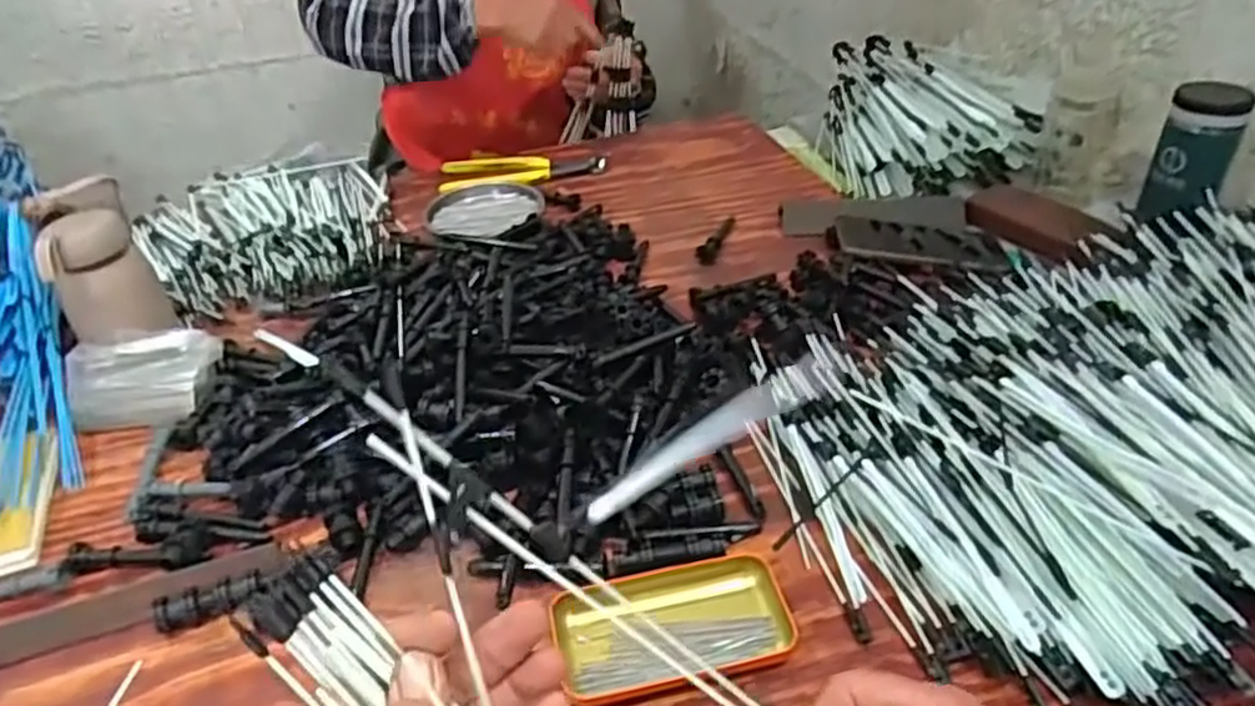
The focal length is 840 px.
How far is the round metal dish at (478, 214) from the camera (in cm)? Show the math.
Opposite edges: (426, 211), (543, 211)
Actual size parallel to the image plane ≈ 13.4 cm
Apparent size = 543 - 426 = 117 px
Depth = focal length · actual size / apparent size = 840 · 13.4 / 117 = 96.2 cm
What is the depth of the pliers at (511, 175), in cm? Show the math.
Opposite edges: (442, 174), (607, 157)
Actual size parallel to the image plane ≈ 20.8 cm
Apparent size = √((607 - 442)² + (174 - 157)²) = 166 px
Depth = focal length · actual size / apparent size = 840 · 20.8 / 166 = 105.3 cm
